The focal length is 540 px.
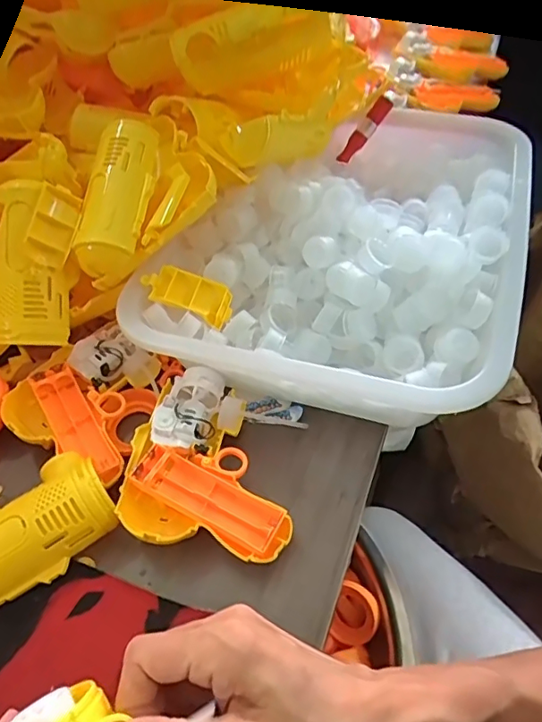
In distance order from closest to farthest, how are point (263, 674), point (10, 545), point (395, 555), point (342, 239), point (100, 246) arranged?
point (263, 674), point (10, 545), point (100, 246), point (342, 239), point (395, 555)

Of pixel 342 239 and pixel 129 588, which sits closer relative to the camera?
pixel 129 588

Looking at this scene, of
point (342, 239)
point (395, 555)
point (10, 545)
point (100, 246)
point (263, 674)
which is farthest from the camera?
point (395, 555)

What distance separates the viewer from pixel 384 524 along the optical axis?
57.0 cm

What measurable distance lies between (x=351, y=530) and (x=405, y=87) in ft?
2.117

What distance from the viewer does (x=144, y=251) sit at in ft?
1.410

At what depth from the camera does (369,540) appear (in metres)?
0.548

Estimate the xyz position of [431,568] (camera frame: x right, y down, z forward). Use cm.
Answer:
(15.6, 20.2, 52.9)

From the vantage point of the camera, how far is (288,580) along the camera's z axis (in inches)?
14.63

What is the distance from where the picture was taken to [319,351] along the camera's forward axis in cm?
45.2

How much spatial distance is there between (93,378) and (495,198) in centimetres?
37.6

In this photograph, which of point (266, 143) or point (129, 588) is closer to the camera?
point (129, 588)

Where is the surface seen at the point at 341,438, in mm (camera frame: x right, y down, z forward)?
(56, 62, 437)

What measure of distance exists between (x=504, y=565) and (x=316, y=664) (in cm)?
45.4

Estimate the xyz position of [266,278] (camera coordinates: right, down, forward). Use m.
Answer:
(-0.004, -0.072, 0.472)

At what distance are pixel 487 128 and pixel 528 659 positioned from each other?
1.619 feet

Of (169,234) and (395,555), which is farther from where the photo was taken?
(395,555)

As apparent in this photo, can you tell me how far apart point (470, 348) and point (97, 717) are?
0.321 meters

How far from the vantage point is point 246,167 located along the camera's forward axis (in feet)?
1.574

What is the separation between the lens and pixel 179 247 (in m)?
0.493

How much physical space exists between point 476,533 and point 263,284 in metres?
0.387

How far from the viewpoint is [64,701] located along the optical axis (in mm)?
236

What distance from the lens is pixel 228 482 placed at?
395 mm
